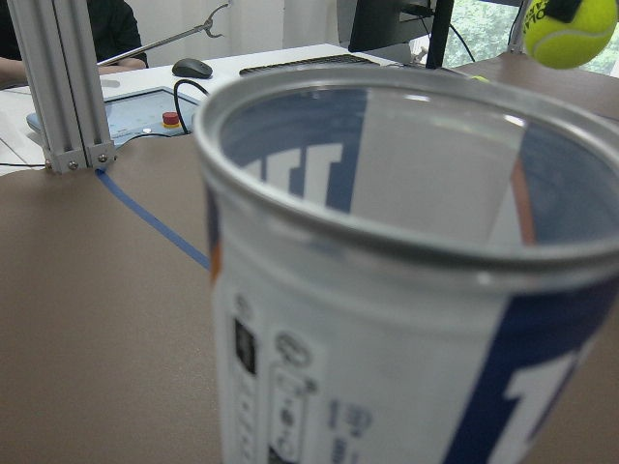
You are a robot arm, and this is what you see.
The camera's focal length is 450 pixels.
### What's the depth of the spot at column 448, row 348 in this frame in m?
0.077

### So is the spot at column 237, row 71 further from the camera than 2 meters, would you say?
No

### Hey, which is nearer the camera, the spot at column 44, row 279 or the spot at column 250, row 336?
spot at column 250, row 336

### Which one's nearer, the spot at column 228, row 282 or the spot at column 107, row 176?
spot at column 228, row 282

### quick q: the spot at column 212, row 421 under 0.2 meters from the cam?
No

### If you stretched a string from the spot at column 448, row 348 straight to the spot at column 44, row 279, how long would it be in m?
0.360

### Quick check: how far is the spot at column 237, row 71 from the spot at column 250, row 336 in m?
1.323

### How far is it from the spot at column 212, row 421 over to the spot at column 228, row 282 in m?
0.218

